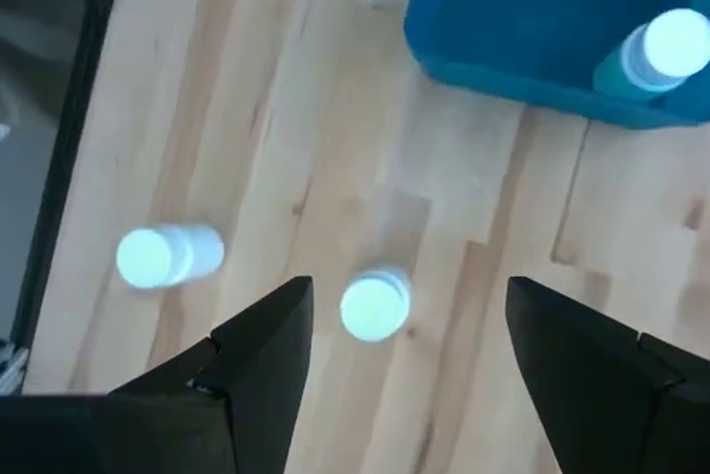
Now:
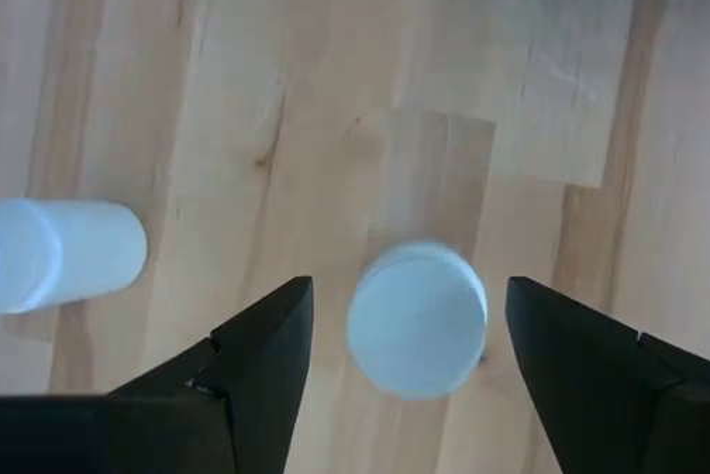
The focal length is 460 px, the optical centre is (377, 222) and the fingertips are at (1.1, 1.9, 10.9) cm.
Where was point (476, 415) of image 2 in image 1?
[406, 366]
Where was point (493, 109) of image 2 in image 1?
[432, 191]
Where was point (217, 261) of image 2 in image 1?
[264, 265]
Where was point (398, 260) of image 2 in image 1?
[370, 276]
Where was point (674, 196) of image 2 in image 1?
[525, 253]
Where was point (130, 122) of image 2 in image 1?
[219, 177]
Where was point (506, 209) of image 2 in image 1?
[433, 251]
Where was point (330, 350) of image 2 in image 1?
[327, 322]
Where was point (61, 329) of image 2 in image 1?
[164, 301]
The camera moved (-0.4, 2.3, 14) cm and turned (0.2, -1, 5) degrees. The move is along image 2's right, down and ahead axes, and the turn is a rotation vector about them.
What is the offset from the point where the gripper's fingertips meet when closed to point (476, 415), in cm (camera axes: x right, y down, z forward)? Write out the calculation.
In image 1: (406, 366)
Lens distortion: small
With the camera's turn undone = (406, 366) rotated by (-0.2, 1, -5) degrees = (427, 365)
Disparity in y = 365 - 415 = -50 px
Pixels from centre = 365 - 222 = 143 px
Depth = (focal length × move down - pixels from centre × move ahead) / disparity = (460 × 2.3 - 143 × 14) / (-50) = (1058 - 2002) / (-50) = -944 / (-50) = 18.9 cm
Right of the camera = (x - centre x) × depth / focal length = (476 - 377) × 18.9 / 460 = 4.1 cm
Down from the camera = (y - centre y) × depth / focal length = (415 - 222) × 18.9 / 460 = 7.9 cm
From the fingertips = (right, down, depth) - fingertips = (4.1, 7.9, 18.9) - (1.1, 1.9, 10.9) = (3.0, 6.0, 8.0) cm
Would the fingertips close on that exact spot? no
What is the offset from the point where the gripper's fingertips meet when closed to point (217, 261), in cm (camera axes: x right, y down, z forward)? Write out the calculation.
In image 1: (264, 265)
Lens distortion: small
With the camera's turn undone = (264, 265) rotated by (-0.2, 1, -5) degrees = (277, 276)
Disparity in x = 277 - 217 = 60 px
Pixels from centre = 277 - 377 = -100 px
Depth = (focal length × move right - pixels from centre × move ahead) / disparity = (460 × (-0.4) - (-100) × 14) / 60 = (-184 - (-1400)) / 60 = 1216 / 60 = 20.3 cm
Right of the camera = (x - centre x) × depth / focal length = (217 - 377) × 20.3 / 460 = -7.1 cm
Down from the camera = (y - centre y) × depth / focal length = (261 - 222) × 20.3 / 460 = 1.7 cm
From the fingertips = (right, down, depth) - fingertips = (-7.1, 1.7, 20.3) - (1.1, 1.9, 10.9) = (-8.2, -0.2, 9.4) cm
Would the fingertips close on that exact spot? no
